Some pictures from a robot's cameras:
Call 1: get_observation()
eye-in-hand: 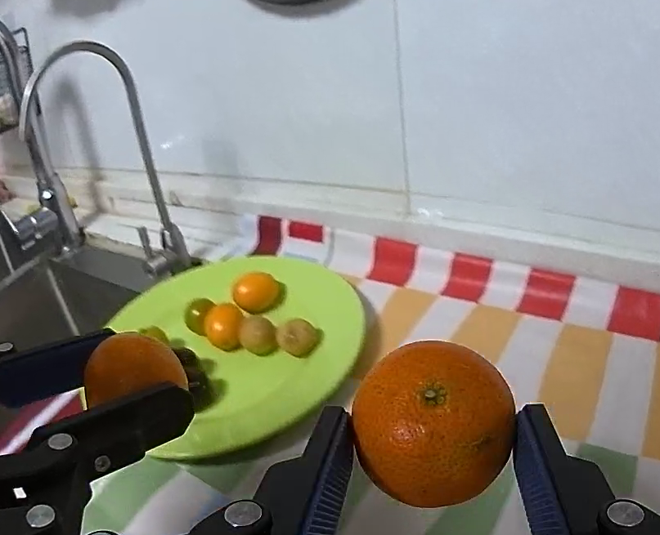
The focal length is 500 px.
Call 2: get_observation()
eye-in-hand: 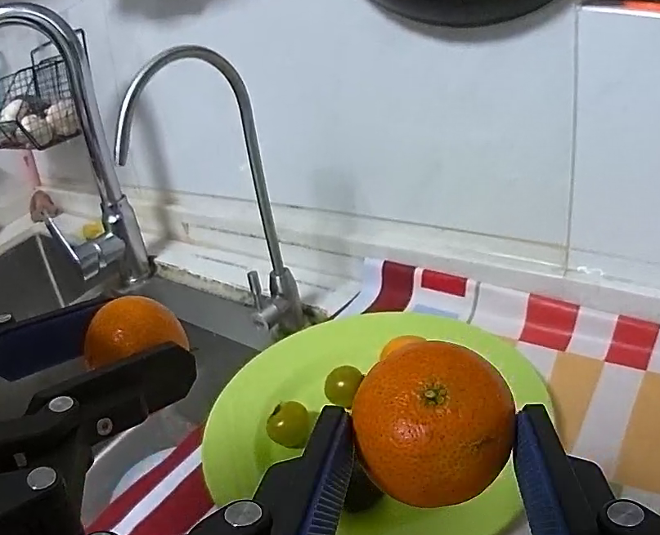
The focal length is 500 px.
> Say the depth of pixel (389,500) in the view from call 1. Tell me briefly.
0.242 m or so.
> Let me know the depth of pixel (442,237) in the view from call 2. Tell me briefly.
0.425 m.
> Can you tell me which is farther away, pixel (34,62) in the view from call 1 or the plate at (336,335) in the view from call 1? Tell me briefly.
Farther: pixel (34,62) in the view from call 1
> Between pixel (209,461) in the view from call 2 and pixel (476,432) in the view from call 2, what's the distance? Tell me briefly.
Straight line: 0.232 m.
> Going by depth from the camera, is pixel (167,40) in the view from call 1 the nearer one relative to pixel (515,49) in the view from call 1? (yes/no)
No.
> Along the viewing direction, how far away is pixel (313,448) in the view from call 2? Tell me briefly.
Close to 0.100 m.
